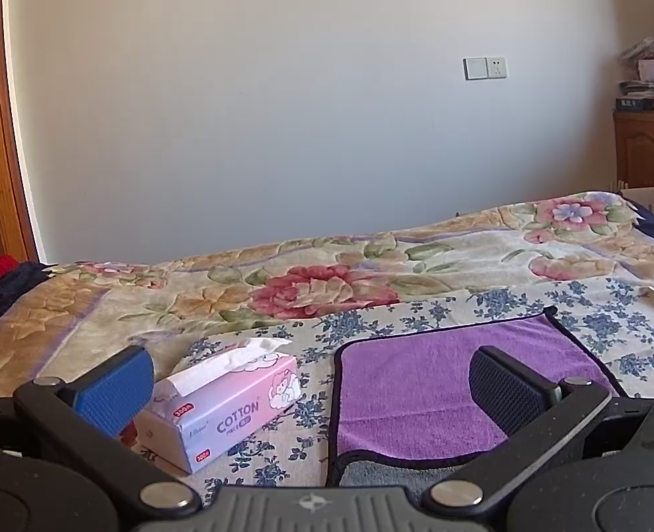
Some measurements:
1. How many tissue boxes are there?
There is one tissue box.
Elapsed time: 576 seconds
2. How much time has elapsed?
576 seconds
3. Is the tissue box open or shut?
Open
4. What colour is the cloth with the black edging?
The cloth is purple.
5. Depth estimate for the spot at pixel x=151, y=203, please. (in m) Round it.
1.8m
